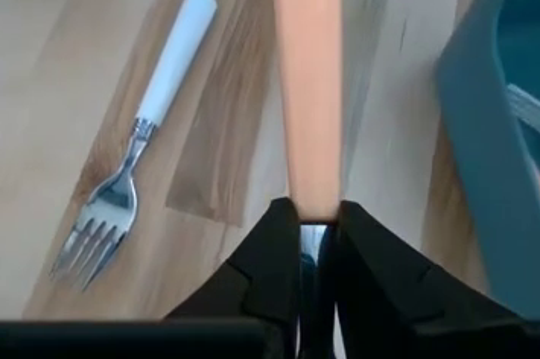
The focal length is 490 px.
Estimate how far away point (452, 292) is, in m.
0.066
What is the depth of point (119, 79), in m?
0.258
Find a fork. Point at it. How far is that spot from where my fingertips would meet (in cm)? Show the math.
Where the fingertips would meet: pixel (313, 221), depth: about 10.9 cm
Fork: pixel (107, 213), depth: about 23.4 cm
Forward = object depth - fingertip depth = 23.4 - 10.9 = 12.5 cm
Right of the fingertips: about -8.6 cm
Down from the fingertips: about 1.8 cm
Straight-line distance = sqrt(forward^2 + right^2 + down^2) = sqrt(12.5^2 + (-8.6)^2 + 1.8^2) = 15.3 cm
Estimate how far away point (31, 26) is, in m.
0.260
